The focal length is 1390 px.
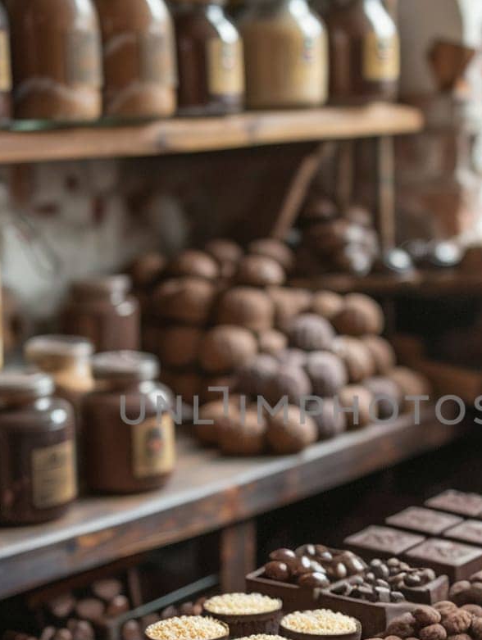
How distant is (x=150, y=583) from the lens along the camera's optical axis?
330 cm

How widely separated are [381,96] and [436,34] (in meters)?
0.42

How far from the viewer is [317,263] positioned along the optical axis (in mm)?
3783

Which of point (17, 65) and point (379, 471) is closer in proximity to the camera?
point (17, 65)

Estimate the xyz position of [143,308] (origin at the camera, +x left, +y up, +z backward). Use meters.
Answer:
(0.25, 0.03, -3.59)

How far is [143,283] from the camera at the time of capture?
3638 mm

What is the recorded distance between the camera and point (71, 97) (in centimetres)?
278

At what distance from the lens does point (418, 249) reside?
3784mm

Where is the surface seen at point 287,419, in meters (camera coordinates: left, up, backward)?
(-0.11, -0.23, -3.17)

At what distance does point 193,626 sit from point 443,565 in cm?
46

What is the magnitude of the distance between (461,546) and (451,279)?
1430 mm

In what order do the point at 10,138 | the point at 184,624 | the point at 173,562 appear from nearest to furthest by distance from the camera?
the point at 184,624 → the point at 10,138 → the point at 173,562

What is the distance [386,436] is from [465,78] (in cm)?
106

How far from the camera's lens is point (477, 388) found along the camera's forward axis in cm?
368

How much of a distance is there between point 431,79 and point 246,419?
1.26 meters

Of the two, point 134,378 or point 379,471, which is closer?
point 134,378

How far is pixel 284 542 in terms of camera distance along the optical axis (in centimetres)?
360

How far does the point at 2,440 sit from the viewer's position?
8.72 feet

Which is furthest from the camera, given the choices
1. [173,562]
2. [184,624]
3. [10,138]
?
[173,562]

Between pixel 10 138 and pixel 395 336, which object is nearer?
pixel 10 138

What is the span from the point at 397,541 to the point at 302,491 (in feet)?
2.74

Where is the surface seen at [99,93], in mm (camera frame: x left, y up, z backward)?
(286, 459, -2872)

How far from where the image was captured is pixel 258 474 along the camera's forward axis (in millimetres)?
3072
